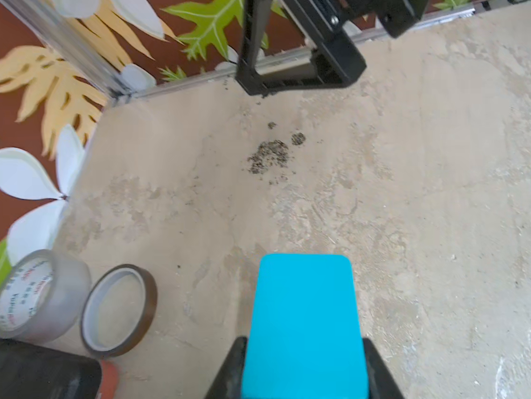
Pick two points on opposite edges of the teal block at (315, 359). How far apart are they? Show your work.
Real size ≈ 3.0 cm
Opposite edges: (245, 359), (364, 359)
Size in pixels = 364 − 245 = 119 px
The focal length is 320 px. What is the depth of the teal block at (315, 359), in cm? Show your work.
Distance = focal length × real size / size in pixels = 320 × 3.0 / 119 = 8.1 cm
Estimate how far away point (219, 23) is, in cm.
52.3
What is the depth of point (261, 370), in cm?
7.8
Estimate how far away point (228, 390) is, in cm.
7.2
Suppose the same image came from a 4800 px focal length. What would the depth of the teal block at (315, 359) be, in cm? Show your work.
Distance = focal length × real size / size in pixels = 4800 × 3.0 / 119 = 121.0 cm
